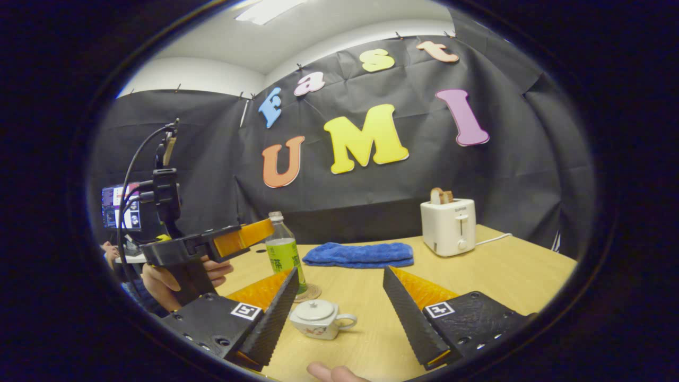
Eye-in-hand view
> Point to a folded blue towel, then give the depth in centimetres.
[358, 254], 47.2 centimeters
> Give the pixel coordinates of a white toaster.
[449, 227]
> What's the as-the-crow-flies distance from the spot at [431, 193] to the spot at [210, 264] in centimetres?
62.7 centimeters.
